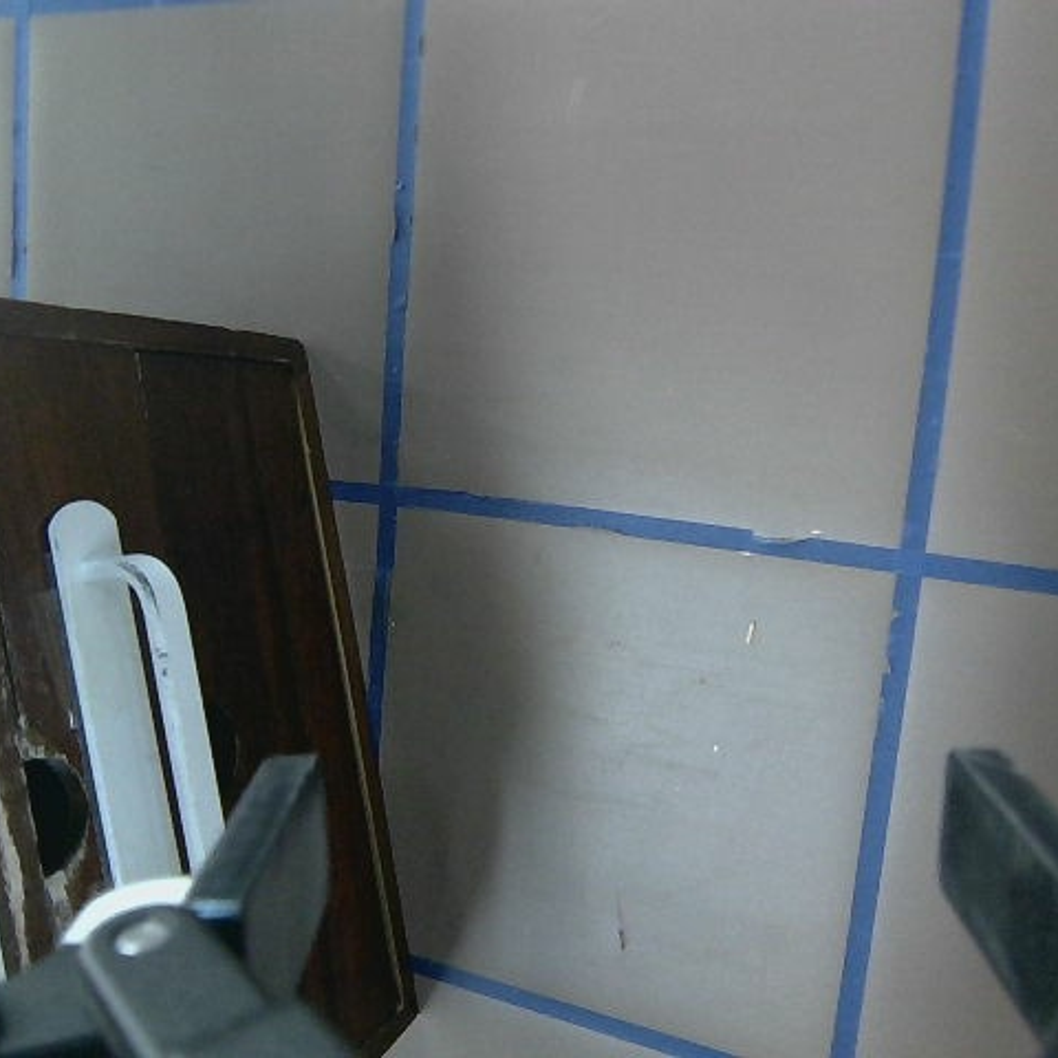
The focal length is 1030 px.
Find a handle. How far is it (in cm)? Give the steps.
Pixel: (93, 571)
Opposite edges: (79, 696), (196, 675)
Apparent span = √((196 − 79)² + (696 − 675)²) = 119 px
Real span ≈ 3.8 cm
Distance from the camera = focal length × real span / apparent span = 1030 × 3.8 / 119 = 32.9 cm
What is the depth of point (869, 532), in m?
0.41
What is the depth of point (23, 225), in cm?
54.5
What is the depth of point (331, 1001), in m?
0.44
